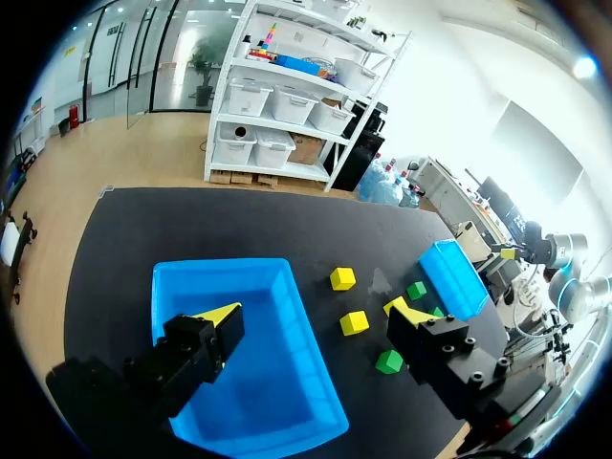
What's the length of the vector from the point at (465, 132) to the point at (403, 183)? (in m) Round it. Roughly 2.3 metres
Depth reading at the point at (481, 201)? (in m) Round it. Roughly 2.1 metres
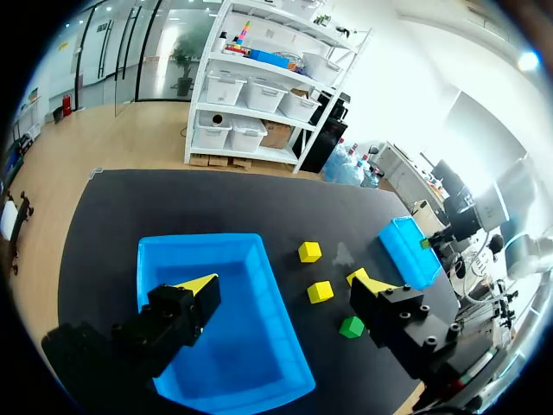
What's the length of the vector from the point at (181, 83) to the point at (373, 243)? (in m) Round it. Roughly 3.1 metres
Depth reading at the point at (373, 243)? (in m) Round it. Roughly 0.5 metres
